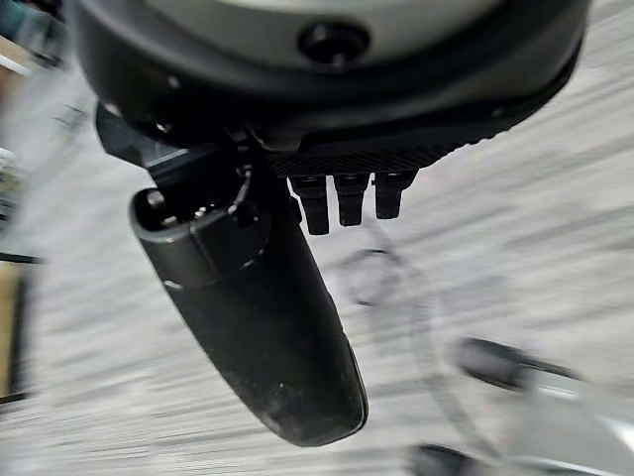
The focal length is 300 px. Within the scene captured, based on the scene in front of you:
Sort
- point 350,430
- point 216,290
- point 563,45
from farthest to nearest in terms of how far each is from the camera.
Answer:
point 350,430
point 216,290
point 563,45

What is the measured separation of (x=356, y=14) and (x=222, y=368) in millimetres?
97

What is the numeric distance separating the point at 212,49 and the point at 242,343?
71mm

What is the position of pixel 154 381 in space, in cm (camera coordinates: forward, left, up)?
(85.2, 46.0, -37.8)

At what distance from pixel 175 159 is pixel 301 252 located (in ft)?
0.13

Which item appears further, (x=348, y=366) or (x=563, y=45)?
(x=348, y=366)

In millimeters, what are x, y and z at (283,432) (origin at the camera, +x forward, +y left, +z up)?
(118, 13, -72)

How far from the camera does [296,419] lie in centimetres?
11.1

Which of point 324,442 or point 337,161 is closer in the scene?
point 337,161

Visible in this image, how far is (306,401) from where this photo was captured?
105 millimetres

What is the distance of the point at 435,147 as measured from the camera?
0.225ft

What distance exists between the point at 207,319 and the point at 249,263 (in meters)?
0.02

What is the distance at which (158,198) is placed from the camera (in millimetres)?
70

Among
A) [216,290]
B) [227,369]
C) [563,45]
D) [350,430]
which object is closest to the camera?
[563,45]

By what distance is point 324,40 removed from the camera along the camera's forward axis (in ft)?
0.15

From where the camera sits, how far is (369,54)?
0.05 meters

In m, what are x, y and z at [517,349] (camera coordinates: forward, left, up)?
(0.495, -0.332, -0.167)

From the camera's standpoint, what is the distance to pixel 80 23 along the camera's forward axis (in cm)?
4.4

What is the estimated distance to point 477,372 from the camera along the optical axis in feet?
1.69

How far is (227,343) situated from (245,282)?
0.078 ft

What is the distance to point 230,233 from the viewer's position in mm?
68

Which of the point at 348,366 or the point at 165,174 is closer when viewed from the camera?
the point at 165,174

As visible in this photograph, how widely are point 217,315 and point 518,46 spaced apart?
0.08m
